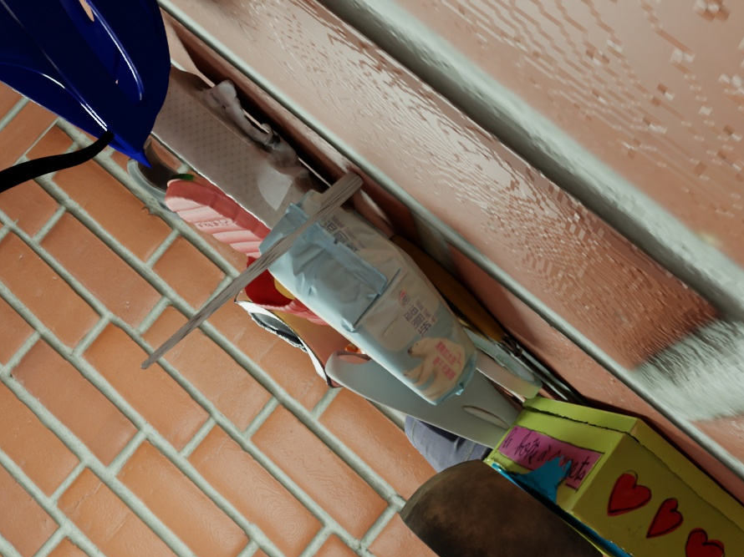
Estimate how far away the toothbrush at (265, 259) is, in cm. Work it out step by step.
Edges: (141, 368), (358, 175)
Actual span across the view ~ 18.4 cm
Span in pixels = sqrt((358 - 141)**2 + (368 - 175)**2) = 290 px
Focal length ~ 770 px
Distance = focal length * actual span / span in pixels = 770 * 18.4 / 290 = 48.9 cm
